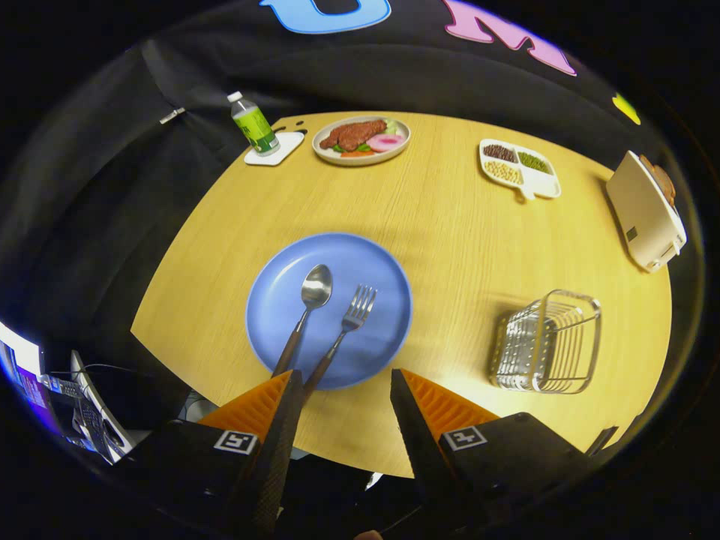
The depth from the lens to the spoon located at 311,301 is 30 cm.
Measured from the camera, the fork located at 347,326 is 28 cm away.
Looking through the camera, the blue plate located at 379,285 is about 30 cm away.
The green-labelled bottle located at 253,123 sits 41 cm from the camera.
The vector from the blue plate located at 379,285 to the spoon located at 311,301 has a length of 9 cm.
